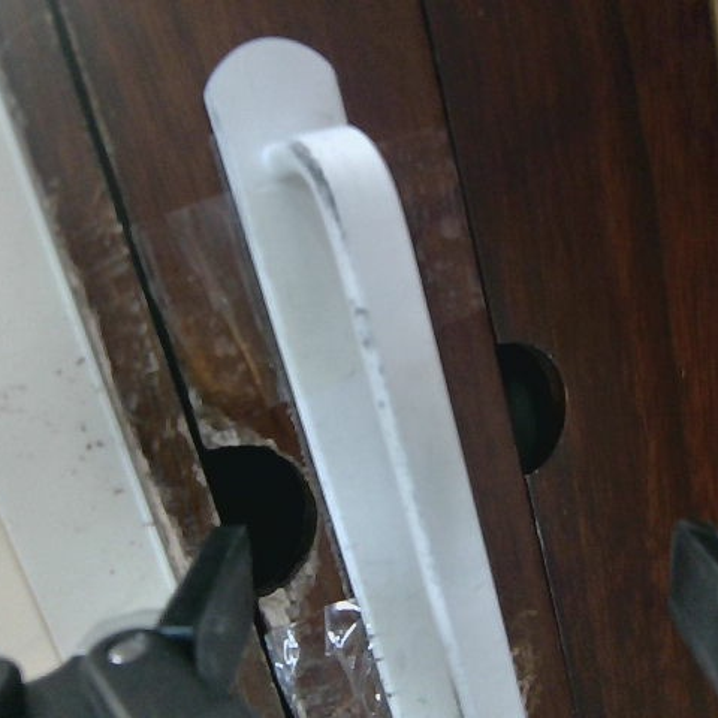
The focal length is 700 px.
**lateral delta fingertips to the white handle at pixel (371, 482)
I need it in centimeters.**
left 2.0 cm

